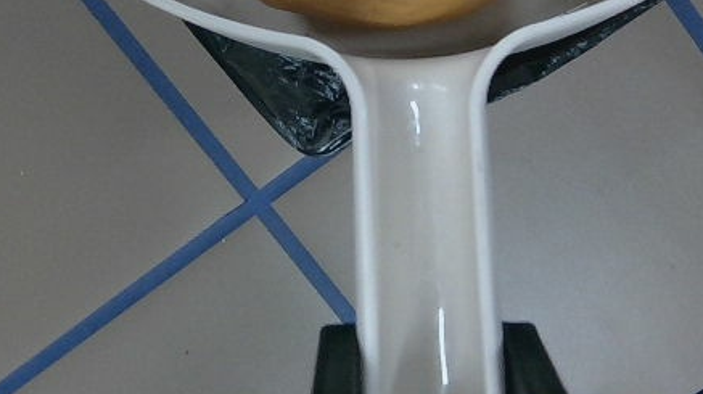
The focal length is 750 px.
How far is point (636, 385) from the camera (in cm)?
44.7
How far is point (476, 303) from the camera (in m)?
0.146
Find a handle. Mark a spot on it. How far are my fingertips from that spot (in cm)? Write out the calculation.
Where the fingertips would meet: pixel (426, 370), depth ≈ 16.0 cm
Handle: pixel (427, 314), depth ≈ 14.6 cm
Ahead = object depth - fingertip depth = 14.6 - 16.0 = -1.4 cm
Right of the fingertips ≈ -0.1 cm
Down from the fingertips ≈ -1.6 cm
Distance = sqrt(ahead^2 + right^2 + down^2) = sqrt((-1.4)^2 + (-0.1)^2 + (-1.6)^2) = 2.1 cm
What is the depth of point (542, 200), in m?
0.429
